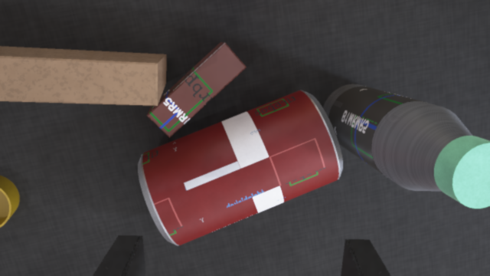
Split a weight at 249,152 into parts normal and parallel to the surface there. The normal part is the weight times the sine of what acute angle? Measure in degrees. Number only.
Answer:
60
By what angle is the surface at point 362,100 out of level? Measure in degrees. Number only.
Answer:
90
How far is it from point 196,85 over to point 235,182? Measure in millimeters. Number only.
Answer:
66
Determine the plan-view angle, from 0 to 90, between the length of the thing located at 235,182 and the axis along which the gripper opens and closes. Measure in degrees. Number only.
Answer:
21
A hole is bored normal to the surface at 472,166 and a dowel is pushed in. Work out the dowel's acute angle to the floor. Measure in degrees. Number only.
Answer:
90
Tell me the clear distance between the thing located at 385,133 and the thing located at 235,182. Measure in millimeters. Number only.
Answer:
10
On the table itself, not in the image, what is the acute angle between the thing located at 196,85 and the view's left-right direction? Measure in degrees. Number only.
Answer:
41
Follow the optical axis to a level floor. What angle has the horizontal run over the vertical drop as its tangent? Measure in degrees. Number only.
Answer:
17
